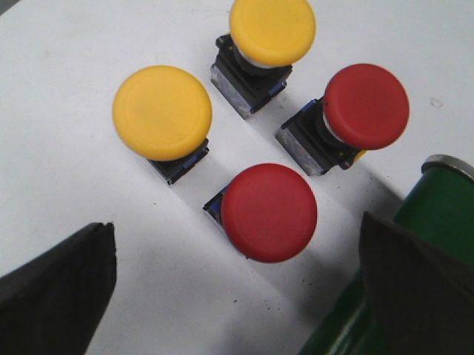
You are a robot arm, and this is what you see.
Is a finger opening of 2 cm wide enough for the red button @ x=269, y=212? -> no
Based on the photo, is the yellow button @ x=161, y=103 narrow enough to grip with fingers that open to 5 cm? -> yes
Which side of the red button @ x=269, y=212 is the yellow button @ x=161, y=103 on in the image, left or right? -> left
